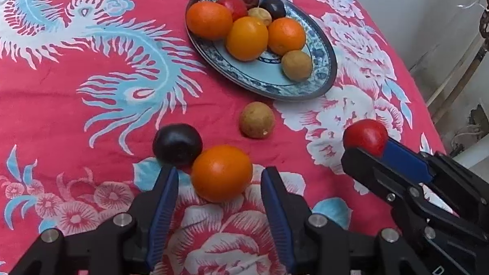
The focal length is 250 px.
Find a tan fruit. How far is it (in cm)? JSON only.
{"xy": [257, 119], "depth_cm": 15.3}
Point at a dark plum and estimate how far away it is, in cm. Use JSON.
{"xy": [177, 144], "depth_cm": 13.1}
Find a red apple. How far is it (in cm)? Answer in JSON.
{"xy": [366, 135], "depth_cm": 12.7}
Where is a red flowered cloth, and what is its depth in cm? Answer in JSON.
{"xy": [65, 82], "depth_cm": 14.9}
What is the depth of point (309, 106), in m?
0.199
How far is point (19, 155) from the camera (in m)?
0.115
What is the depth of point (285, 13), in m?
0.229
